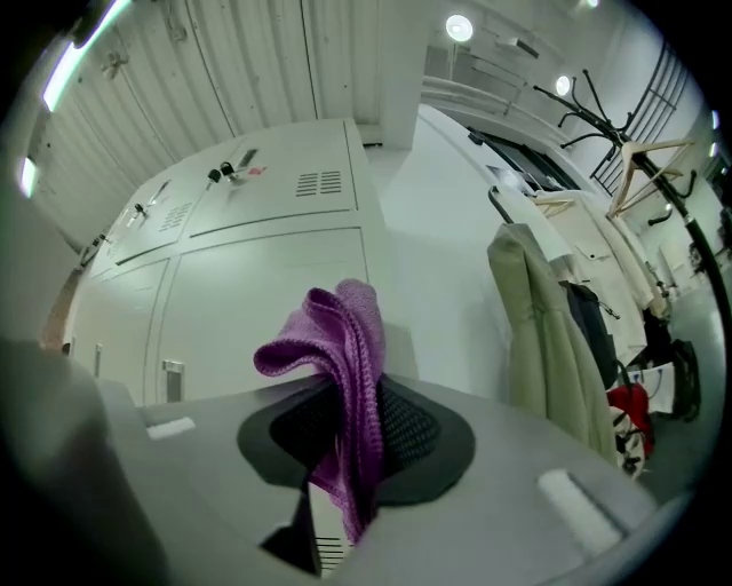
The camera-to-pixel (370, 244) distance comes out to 7.5 in.
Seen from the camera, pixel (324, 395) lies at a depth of 3.3 in.
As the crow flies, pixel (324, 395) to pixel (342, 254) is 5.5 in.
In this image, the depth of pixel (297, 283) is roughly 6.7 in.
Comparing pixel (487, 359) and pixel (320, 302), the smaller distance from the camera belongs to pixel (320, 302).
